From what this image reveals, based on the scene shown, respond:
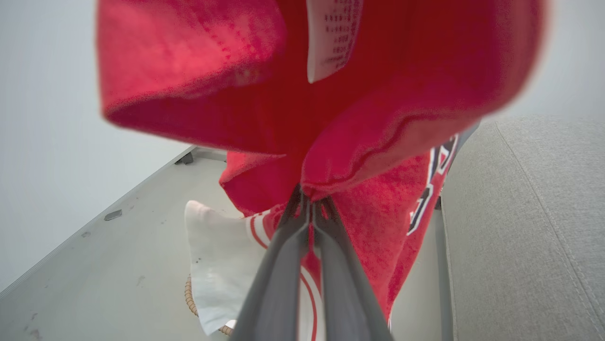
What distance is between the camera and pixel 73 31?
54.9 cm

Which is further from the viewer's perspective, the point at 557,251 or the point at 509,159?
the point at 509,159

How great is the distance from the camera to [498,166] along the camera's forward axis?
35.7cm

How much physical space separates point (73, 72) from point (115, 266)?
528 millimetres

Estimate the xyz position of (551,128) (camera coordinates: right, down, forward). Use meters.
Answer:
(0.402, -0.067, 0.354)

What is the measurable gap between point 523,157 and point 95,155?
97.4 cm

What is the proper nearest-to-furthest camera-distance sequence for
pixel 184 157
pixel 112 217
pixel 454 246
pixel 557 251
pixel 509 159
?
pixel 557 251 < pixel 509 159 < pixel 454 246 < pixel 112 217 < pixel 184 157

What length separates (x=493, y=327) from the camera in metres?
0.252

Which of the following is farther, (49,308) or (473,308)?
(49,308)

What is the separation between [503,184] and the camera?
32.7 cm

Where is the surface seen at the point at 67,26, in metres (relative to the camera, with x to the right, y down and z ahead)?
(-0.576, -0.354, 0.538)

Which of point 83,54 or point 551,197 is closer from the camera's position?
point 551,197

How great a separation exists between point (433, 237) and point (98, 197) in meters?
0.964

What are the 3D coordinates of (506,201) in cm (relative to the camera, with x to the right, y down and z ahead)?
(28.0, 4.3, 30.8)

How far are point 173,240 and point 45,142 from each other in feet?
1.321

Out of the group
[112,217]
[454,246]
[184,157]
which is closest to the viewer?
[454,246]

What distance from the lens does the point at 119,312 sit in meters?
0.529

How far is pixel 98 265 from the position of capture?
64.2 cm

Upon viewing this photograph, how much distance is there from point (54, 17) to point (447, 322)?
110.5 centimetres

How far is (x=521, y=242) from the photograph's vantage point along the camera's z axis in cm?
25.9

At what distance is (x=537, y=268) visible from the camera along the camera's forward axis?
0.749 feet

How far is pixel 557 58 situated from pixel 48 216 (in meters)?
1.349

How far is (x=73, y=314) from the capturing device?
532mm
